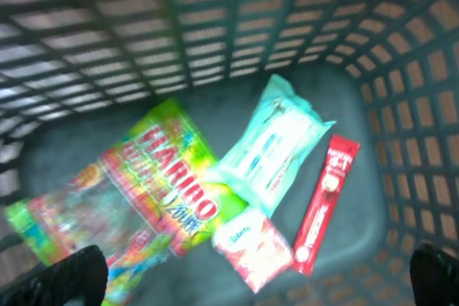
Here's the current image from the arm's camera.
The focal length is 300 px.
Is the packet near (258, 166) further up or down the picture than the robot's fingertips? In the picture, the packet near (258, 166) appears further up.
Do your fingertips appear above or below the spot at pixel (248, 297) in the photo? The fingertips appear above the spot at pixel (248, 297) in the photo.
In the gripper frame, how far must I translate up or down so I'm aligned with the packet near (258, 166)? The up/down move of the end effector in its own frame that lines it up with the packet near (258, 166) is 0.066 meters down.
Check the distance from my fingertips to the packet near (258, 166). The gap between the jaw tips and the packet near (258, 166) is about 0.203 meters.
